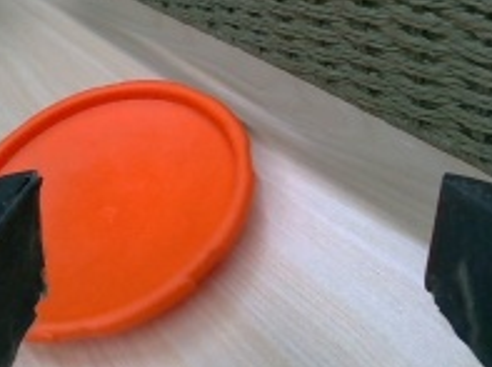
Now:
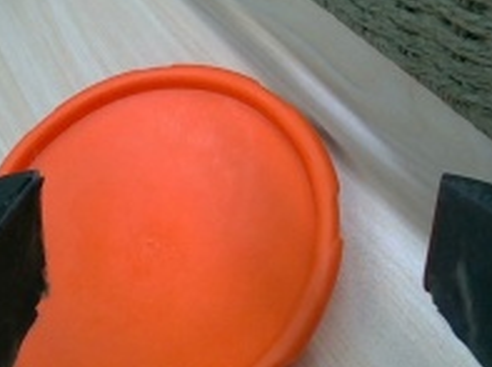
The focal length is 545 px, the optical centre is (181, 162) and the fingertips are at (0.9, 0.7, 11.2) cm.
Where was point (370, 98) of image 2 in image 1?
[269, 94]
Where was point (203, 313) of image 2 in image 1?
[152, 246]
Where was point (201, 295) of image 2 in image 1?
[149, 235]
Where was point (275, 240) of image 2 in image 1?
[204, 186]
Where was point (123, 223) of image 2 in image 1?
[84, 199]
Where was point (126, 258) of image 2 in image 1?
[88, 222]
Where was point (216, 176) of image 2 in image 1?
[158, 157]
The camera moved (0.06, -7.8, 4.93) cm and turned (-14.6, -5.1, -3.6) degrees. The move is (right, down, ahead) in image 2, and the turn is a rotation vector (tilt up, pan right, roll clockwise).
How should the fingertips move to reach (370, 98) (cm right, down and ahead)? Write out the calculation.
Same point in image 1: (269, 94)
Lens distortion: small
Without the rotation = (269, 94) rotated by (14.6, 5.1, 3.6) degrees = (337, -50)
Parallax in y = -50 - 98 = -148 px
Pixels from centre = -50 - 162 = -212 px
Depth = (focal length · move down - pixels from centre · move ahead) / parallax = (545 · (-7.8) - (-212) · 4.93) / (-148) = (-4251 - (-1045.16)) / (-148) = -3205.84 / (-148) = 21.7 cm
Right of the camera = (x - centre x) · depth / focal length = (370 - 181) · 21.7 / 545 = 7.5 cm
Down from the camera = (y - centre y) · depth / focal length = (98 - 162) · 21.7 / 545 = -2.5 cm
From the fingertips = (right, down, depth) - fingertips = (7.5, -2.5, 21.7) - (0.9, 0.7, 11.2) = (6.6, -3.2, 10.5) cm
Would closing now pinch that exact spot? no
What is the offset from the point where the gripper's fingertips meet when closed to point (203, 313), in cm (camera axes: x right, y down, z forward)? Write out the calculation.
Same point in image 1: (152, 246)
Lens distortion: small
Without the rotation = (152, 246) rotated by (14.6, 5.1, 3.6) degrees = (200, 106)
Parallax in y = 106 - 313 = -207 px
Pixels from centre = 106 - 162 = -56 px
Depth = (focal length · move down - pixels from centre · move ahead) / parallax = (545 · (-7.8) - (-56) · 4.93) / (-207) = (-4251 - (-276.08)) / (-207) = -3974.92 / (-207) = 19.2 cm
Right of the camera = (x - centre x) · depth / focal length = (203 - 181) · 19.2 / 545 = 0.8 cm
Down from the camera = (y - centre y) · depth / focal length = (313 - 162) · 19.2 / 545 = 5.3 cm
From the fingertips = (right, down, depth) - fingertips = (0.8, 5.3, 19.2) - (0.9, 0.7, 11.2) = (-0.1, 4.6, 8.0) cm
Would closing now pinch that exact spot? no
